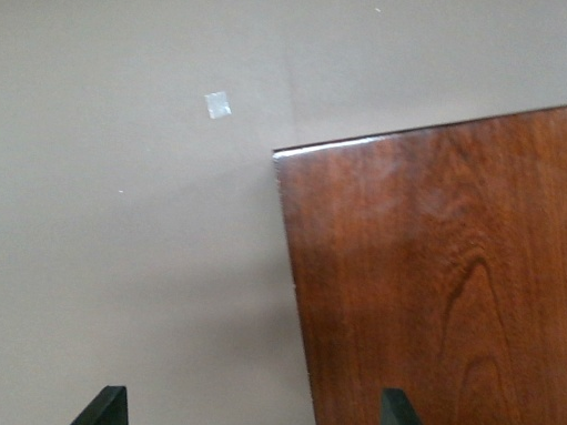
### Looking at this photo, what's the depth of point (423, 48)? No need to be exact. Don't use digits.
five hundred forty-seven millimetres

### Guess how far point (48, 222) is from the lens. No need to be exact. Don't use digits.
five hundred fifty-five millimetres

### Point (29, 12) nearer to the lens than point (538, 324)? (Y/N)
N

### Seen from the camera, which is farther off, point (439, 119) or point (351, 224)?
point (439, 119)

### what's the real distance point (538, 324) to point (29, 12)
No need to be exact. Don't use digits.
six hundred fifty-one millimetres

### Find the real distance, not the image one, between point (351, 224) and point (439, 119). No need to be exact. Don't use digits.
two hundred seventy-nine millimetres

